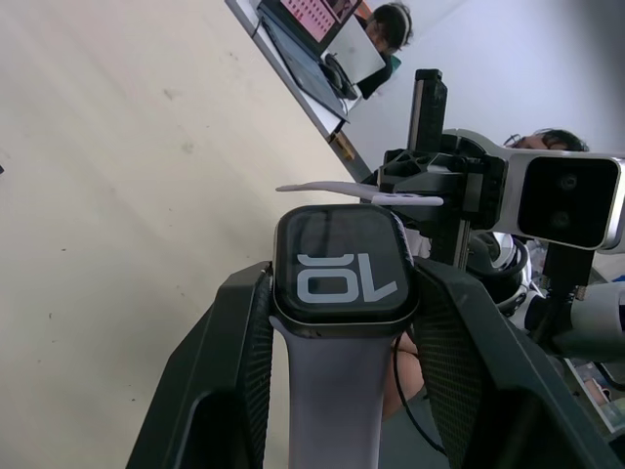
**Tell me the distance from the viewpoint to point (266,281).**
Its depth is about 94 mm.

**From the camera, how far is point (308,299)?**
Estimated at 86 mm.

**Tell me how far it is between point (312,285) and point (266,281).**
Close to 12 mm.

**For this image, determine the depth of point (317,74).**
Looks like 1038 mm.

